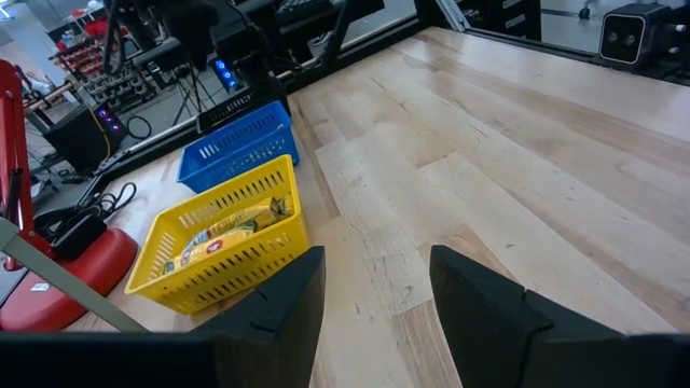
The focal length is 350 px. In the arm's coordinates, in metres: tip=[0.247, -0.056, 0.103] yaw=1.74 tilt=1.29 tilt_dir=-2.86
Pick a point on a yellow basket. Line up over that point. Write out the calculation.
Yellow basket: pixel (217, 276)
Going straight down, the gripper lands: below the image
Error right in the image ~ -0.162 m
Error up in the image ~ 0.112 m
Image right, in the arm's axes = (cos(yaw), sin(yaw)) = (cos(1.74), sin(1.74)) = (-0.168, 0.986)
Image up, in the arm's axes = (-sin(yaw), cos(yaw)) = (-0.986, -0.168)
Move = error right * image right + error up * image up = -0.162 * (-0.168, 0.986) + 0.112 * (-0.986, -0.168) = (-0.083, -0.179) m
New position = tip + move = (0.247, -0.056) + (-0.083, -0.179) = (0.164, -0.235) m
Distance to move = sqrt((-0.083)**2 + (-0.179)**2) = 0.197 m
Lined up before the move (within 0.02 m)? 0.197 >= 0.02, so no
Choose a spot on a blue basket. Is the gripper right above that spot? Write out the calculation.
Blue basket: pixel (243, 149)
Going straight down, the gripper lands: below the image
Error right in the image ~ -0.172 m
Error up in the image ~ 0.287 m
Image right, in the arm's axes = (cos(yaw), sin(yaw)) = (cos(1.74), sin(1.74)) = (-0.168, 0.986)
Image up, in the arm's axes = (-sin(yaw), cos(yaw)) = (-0.986, -0.168)
Move = error right * image right + error up * image up = -0.172 * (-0.168, 0.986) + 0.287 * (-0.986, -0.168) = (-0.254, -0.218) m
New position = tip + move = (0.247, -0.056) + (-0.254, -0.218) = (-0.007, -0.274) m
Distance to move = sqrt((-0.254)**2 + (-0.218)**2) = 0.335 m
Lined up (within 0.02 m)? 0.335 >= 0.02, so no
